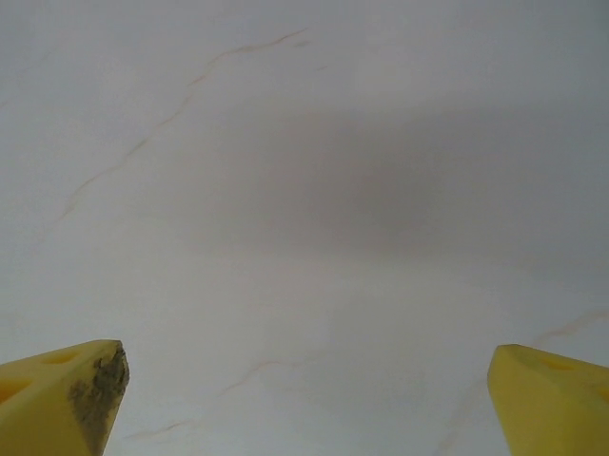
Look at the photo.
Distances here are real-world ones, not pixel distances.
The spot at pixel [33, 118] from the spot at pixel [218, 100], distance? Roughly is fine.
It's about 14 cm.
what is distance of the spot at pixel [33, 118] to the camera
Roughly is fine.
Somewhere near 27 cm.
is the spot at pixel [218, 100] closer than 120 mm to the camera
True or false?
False
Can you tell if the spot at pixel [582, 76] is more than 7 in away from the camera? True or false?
True
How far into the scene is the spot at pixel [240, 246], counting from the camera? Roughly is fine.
It's 23 cm away.
